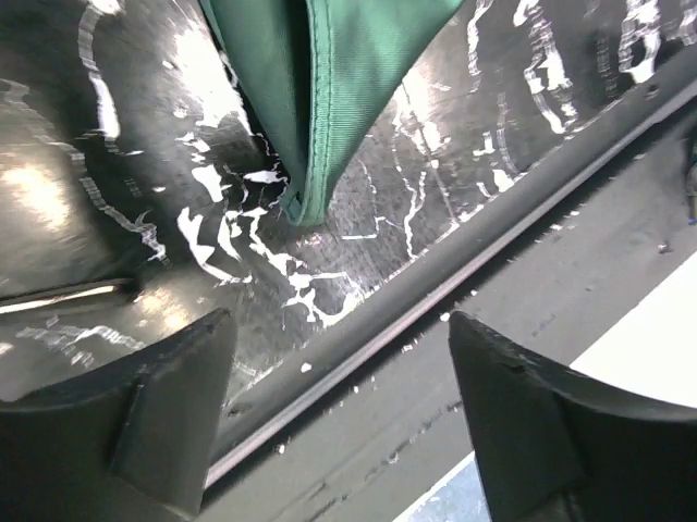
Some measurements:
**Is the dark green napkin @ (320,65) less than 4 cm away from the gripper tips or not?**
No

